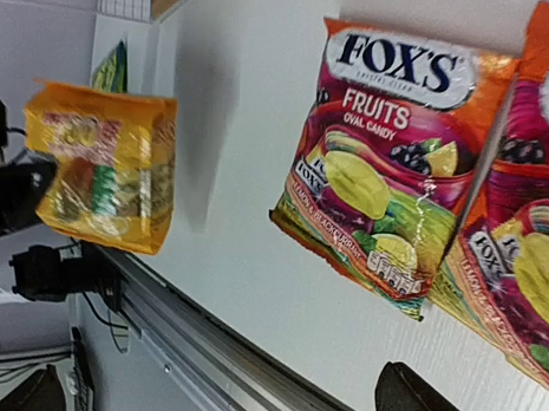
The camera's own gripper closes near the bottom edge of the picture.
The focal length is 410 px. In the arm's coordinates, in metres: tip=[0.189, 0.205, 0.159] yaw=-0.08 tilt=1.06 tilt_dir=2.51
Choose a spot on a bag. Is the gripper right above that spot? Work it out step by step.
Bag: pixel (400, 117)
Going straight down, the gripper lands at: (462, 289)
Gap right in the picture ≈ -0.028 m
Gap up in the picture ≈ 0.087 m
Picture right, in the arm's axes = (cos(yaw), sin(yaw)) = (cos(-0.08), sin(-0.08)) = (0.997, -0.080)
Picture up, in the arm's axes = (-sin(yaw), cos(yaw)) = (0.080, 0.997)
Move = gap right × picture right + gap up × picture up = -0.028 × (0.997, -0.080) + 0.087 × (0.080, 0.997) = (-0.021, 0.089) m
New position = tip + move = (0.189, 0.205) + (-0.021, 0.089) = (0.168, 0.294) m
Length of the move = √((-0.021)² + 0.089²) = 0.091 m
Lined up (within 0.02 m)? 0.091 ≥ 0.02, so no
